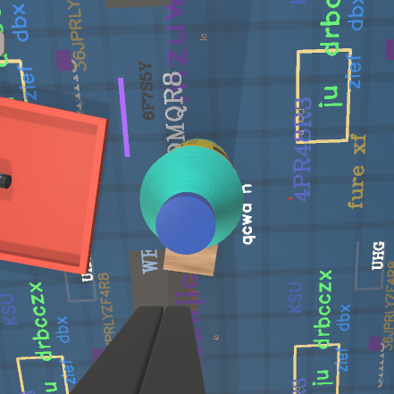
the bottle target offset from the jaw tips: 0.00 m right; 0.01 m up; 0.09 m forward.
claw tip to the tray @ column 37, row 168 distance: 0.35 m.
